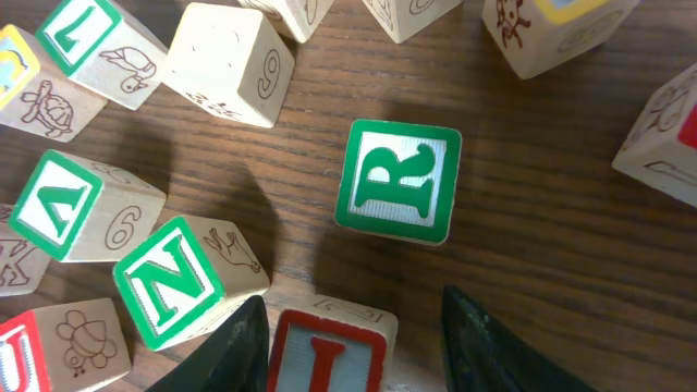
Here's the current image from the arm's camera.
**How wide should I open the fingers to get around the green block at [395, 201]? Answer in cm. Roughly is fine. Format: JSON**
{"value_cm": 3}

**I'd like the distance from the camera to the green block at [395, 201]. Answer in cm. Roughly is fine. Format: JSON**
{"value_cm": 9}

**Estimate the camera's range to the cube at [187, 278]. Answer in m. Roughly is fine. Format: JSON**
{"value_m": 0.10}

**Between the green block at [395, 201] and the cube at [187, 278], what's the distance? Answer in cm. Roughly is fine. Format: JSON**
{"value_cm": 6}

